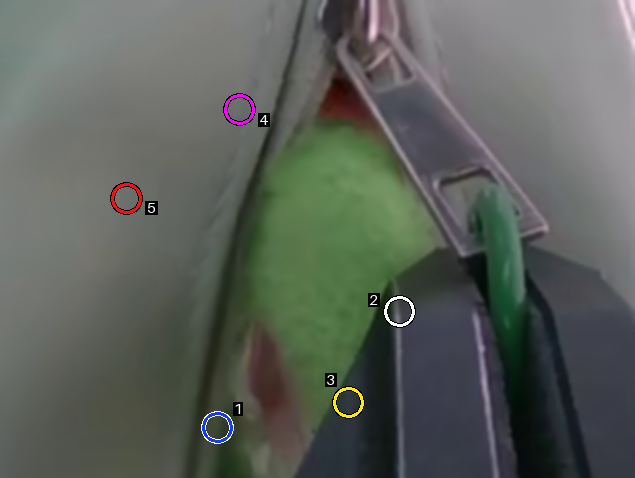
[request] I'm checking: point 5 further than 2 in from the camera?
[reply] yep
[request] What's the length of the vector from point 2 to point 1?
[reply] 1.4 in
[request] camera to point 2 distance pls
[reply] 3.0 in
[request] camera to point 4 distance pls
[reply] 4.3 in
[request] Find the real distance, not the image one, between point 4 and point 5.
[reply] 0.6 in
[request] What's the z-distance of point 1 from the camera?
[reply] 4.1 in
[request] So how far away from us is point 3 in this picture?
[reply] 2.7 in
